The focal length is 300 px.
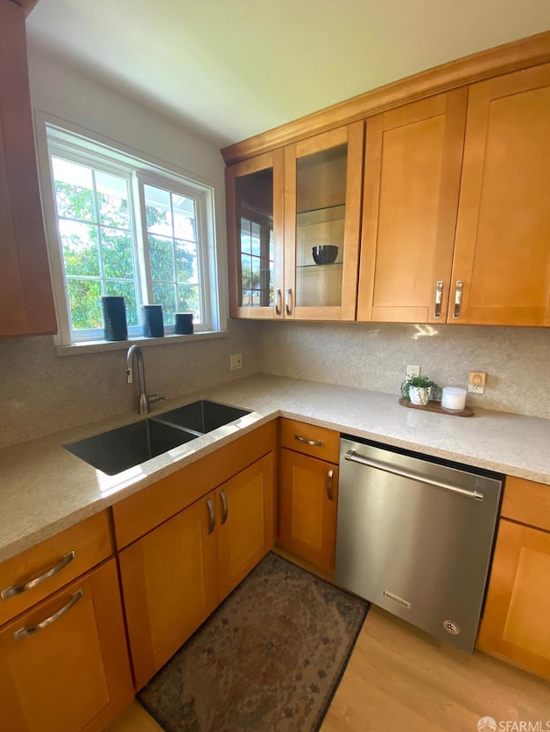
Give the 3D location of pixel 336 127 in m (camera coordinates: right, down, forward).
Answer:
(0.29, -1.13, 1.41)

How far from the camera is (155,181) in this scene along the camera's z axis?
5.18 ft

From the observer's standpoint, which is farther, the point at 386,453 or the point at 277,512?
the point at 277,512

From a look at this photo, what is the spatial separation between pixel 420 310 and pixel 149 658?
1.71 metres

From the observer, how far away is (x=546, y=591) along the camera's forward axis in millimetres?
1018

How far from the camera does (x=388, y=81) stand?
1216 mm

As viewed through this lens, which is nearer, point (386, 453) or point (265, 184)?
point (386, 453)

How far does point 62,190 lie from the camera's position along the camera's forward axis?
1284 mm

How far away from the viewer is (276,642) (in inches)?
50.8

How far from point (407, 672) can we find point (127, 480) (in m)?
1.33

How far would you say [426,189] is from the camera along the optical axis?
1.25 meters

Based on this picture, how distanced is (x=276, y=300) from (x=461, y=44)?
47.2 inches

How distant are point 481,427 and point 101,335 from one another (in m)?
1.79

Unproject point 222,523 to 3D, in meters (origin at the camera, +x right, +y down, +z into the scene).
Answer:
(-0.23, 0.68, 1.30)

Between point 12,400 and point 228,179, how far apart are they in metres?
1.61

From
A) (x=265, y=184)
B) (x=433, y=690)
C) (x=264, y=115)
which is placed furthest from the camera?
(x=265, y=184)

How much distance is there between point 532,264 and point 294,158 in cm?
119

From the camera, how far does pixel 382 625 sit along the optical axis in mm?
1363

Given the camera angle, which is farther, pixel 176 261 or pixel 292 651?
pixel 176 261

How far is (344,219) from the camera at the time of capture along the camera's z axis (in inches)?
58.6

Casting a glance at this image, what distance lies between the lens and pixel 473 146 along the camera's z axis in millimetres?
1146

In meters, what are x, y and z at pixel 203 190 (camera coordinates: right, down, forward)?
(-0.43, -1.06, 1.79)

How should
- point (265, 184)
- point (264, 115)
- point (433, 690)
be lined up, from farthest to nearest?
point (265, 184) → point (264, 115) → point (433, 690)
